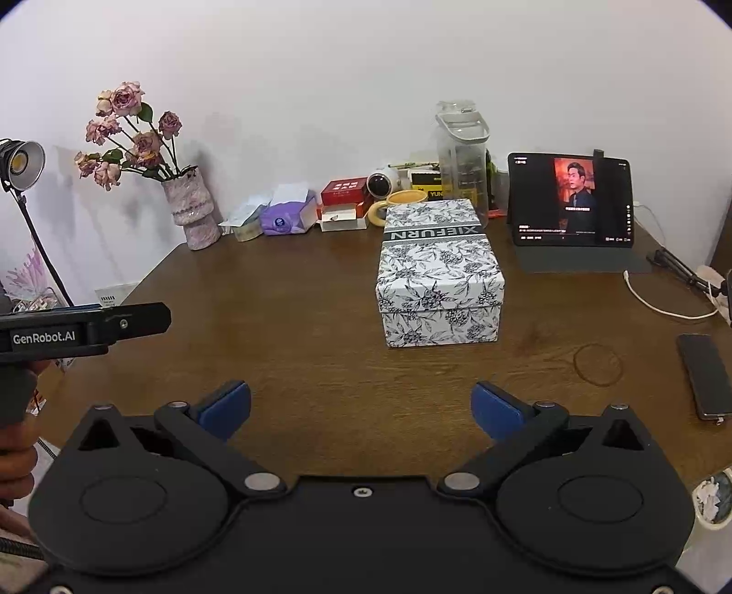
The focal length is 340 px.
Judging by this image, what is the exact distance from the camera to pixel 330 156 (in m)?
0.852

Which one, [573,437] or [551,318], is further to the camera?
[551,318]

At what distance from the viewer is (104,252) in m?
1.189

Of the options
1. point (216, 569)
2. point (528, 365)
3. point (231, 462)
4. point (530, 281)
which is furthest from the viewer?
point (530, 281)

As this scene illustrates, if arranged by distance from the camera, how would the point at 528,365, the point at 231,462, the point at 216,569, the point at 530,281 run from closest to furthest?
1. the point at 216,569
2. the point at 231,462
3. the point at 528,365
4. the point at 530,281

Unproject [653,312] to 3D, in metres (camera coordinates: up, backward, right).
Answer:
(-0.019, -0.411, 0.488)

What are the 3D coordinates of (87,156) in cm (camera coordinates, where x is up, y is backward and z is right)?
(42.3, -69.0, -80.3)

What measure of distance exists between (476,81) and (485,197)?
1.011 ft

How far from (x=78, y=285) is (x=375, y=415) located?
1.811m

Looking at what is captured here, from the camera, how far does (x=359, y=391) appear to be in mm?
428

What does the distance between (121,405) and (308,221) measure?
2.069ft

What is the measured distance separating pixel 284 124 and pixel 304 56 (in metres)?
0.197

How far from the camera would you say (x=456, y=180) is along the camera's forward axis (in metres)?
0.683

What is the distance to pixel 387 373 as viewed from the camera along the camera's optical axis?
17.54 inches

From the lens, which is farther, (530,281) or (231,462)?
(530,281)

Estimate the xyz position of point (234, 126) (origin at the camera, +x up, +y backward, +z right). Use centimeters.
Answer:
(49.4, -82.5, -35.9)

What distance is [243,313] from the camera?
2.052 ft

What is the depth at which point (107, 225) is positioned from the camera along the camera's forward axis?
43.37 inches

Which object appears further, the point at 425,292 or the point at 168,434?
the point at 425,292

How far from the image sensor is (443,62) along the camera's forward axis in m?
0.656

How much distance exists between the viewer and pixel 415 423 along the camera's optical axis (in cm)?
37.4

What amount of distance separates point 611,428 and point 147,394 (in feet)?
2.017

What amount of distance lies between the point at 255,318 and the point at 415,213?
0.349 m
